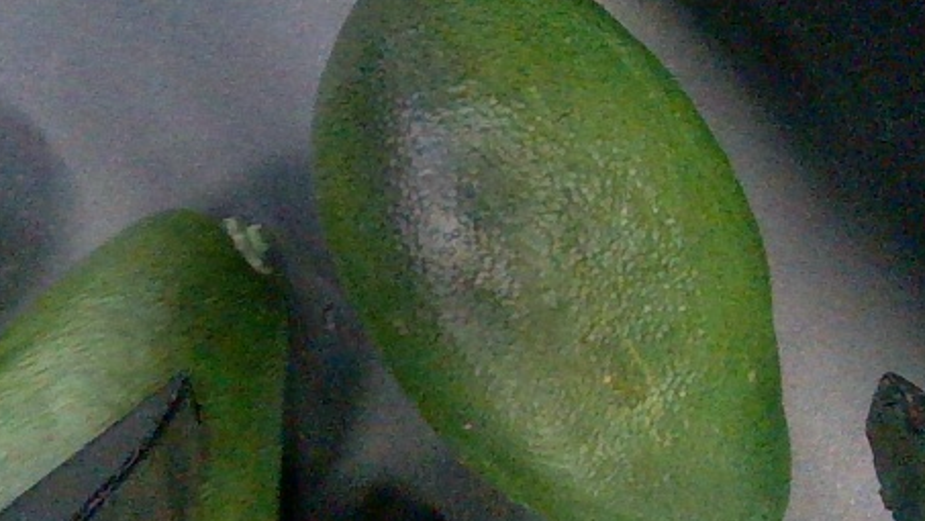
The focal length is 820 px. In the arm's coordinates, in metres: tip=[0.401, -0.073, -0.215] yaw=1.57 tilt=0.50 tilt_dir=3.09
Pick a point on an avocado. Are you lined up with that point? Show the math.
Avocado: pixel (542, 227)
Spot straight below the gripper: (514, 398)
Gap right in the picture ≈ 0.001 m
Gap up in the picture ≈ 0.022 m
Picture right, in the arm's axes = (cos(yaw), sin(yaw)) = (cos(1.57), sin(1.57)) = (0.001, 1.000)
Picture up, in the arm's axes = (-sin(yaw), cos(yaw)) = (-1.000, 0.001)
Move = gap right * picture right + gap up * picture up = 0.001 * (0.001, 1.000) + 0.022 * (-1.000, 0.001) = (-0.022, 0.001) m
New position = tip + move = (0.401, -0.073) + (-0.022, 0.001) = (0.379, -0.072) m
Length of the move = sqrt((-0.022)^2 + 0.001^2) = 0.022 m
Lined up (within 0.02 m)? 0.022 >= 0.02, so no
